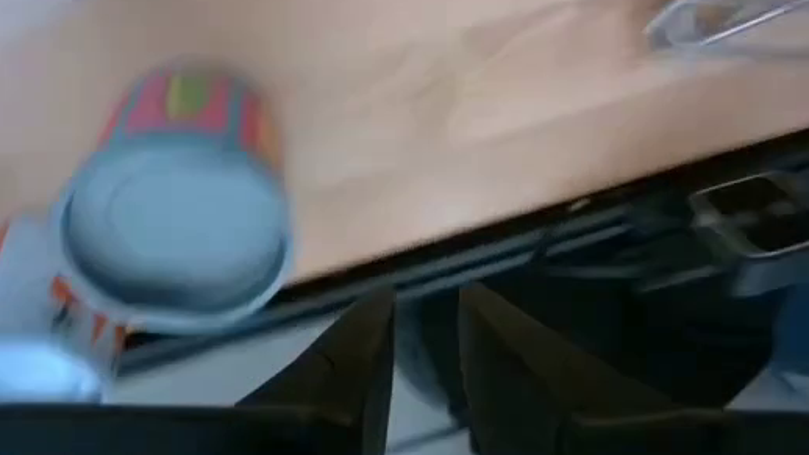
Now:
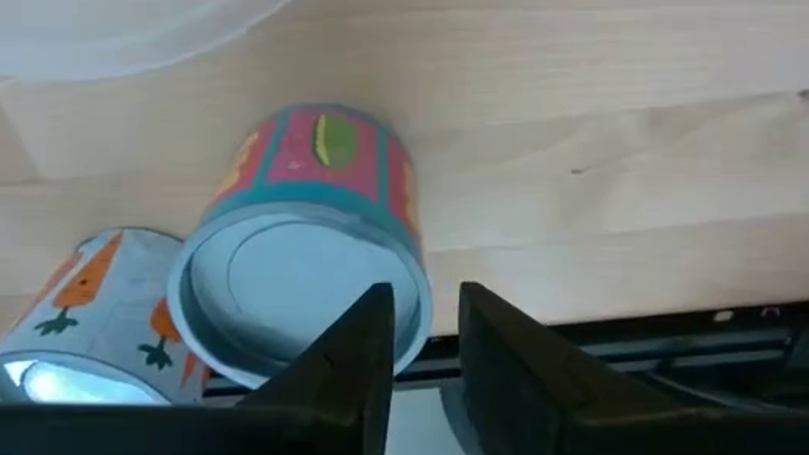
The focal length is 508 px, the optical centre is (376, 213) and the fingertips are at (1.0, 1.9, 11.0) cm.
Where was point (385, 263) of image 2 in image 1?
[248, 189]
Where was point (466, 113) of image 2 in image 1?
[308, 55]
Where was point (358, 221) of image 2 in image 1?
[212, 152]
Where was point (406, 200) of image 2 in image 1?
[260, 132]
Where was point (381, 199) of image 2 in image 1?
[233, 131]
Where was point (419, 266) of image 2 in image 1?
[280, 192]
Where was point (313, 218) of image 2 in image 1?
[173, 157]
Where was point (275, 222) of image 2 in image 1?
[140, 166]
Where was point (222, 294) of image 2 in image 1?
[105, 242]
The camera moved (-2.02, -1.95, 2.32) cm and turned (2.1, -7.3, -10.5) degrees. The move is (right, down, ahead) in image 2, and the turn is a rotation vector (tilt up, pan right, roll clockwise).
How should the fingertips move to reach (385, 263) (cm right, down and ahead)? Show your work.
Same point in image 1: (248, 189)
Lens distortion: small
With the camera's turn undone = (248, 189) rotated by (-2.1, 7.3, 10.5) degrees = (319, 191)
Disparity in y = 191 − 263 = -72 px
Pixels from centre = 191 − 213 = -22 px
Depth = (focal length × move down − pixels from centre × move ahead) / disparity = (508 × (-1.95) − (-22) × 2.32) / (-72) = (-990.6 − (-51.04)) / (-72) = -939.56 / (-72) = 13.0 cm
Right of the camera = (x − centre x) × depth / focal length = (385 − 376) × 13.0 / 508 = 0.2 cm
Down from the camera = (y − centre y) × depth / focal length = (263 − 213) × 13.0 / 508 = 1.3 cm
Offset = (right, down, depth) − fingertips = (0.2, 1.3, 13.0) − (1.0, 1.9, 11.0) = (-0.8, -0.6, 2.0) cm
If I closed now, would that point be between the fingertips? no
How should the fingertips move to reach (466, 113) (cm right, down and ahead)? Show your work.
Same point in image 1: (308, 55)
Lens distortion: small
With the camera's turn undone = (308, 55) rotated by (-2.1, 7.3, 10.5) degrees = (401, 72)
Disparity in x = 401 − 466 = -65 px
Pixels from centre = 401 − 376 = 25 px
Depth = (focal length × move right − pixels from centre × move ahead) / disparity = (508 × (-2.02) − 25 × 2.32) / (-65) = (-1026.16 − 58) / (-65) = -1084.16 / (-65) = 16.7 cm
Right of the camera = (x − centre x) × depth / focal length = (466 − 376) × 16.7 / 508 = 3.0 cm
Down from the camera = (y − centre y) × depth / focal length = (113 − 213) × 16.7 / 508 = -3.3 cm
Offset = (right, down, depth) − fingertips = (3.0, -3.3, 16.7) − (1.0, 1.9, 11.0) = (2.0, -5.2, 5.7) cm
If I closed now, would that point be between the fingertips? no
